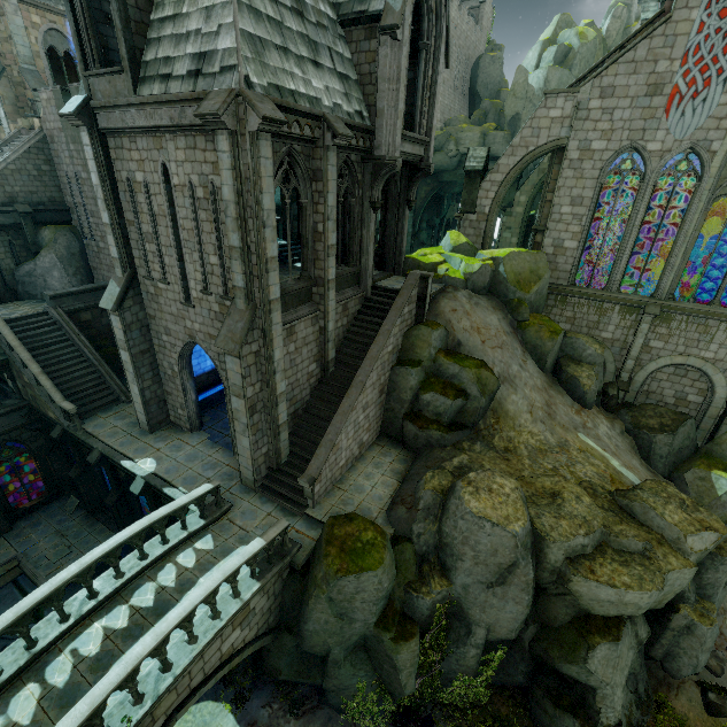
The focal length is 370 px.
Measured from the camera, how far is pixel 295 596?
11771 millimetres

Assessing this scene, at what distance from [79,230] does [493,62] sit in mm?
49803

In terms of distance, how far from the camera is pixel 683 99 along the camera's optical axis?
16005 mm

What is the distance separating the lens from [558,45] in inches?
1293

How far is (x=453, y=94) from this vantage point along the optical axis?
145ft

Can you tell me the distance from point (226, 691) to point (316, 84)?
21.4 meters

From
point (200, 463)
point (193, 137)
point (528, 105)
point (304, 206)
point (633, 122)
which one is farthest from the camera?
point (528, 105)

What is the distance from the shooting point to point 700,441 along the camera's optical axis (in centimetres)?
2003

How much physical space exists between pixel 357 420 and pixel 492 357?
279 inches

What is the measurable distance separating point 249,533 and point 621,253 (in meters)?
21.7

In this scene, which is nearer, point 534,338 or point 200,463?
point 200,463

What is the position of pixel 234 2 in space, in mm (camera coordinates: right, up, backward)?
(-3282, 9211, -9387)

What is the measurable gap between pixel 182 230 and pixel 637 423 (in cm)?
2254

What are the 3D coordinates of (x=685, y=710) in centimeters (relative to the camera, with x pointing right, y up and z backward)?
(1094, -1180, -1249)

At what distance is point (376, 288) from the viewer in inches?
704

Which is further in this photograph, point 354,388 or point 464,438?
point 464,438

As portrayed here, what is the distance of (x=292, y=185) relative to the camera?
40.1 ft

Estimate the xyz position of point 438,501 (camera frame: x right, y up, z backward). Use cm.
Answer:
(258, -475, -1266)

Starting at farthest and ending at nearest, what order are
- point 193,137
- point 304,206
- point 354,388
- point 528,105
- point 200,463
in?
point 528,105 > point 200,463 > point 354,388 > point 304,206 > point 193,137

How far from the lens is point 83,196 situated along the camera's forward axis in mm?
20662

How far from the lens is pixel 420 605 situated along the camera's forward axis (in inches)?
462

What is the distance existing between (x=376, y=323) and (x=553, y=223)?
39.1 ft

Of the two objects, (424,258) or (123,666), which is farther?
(424,258)
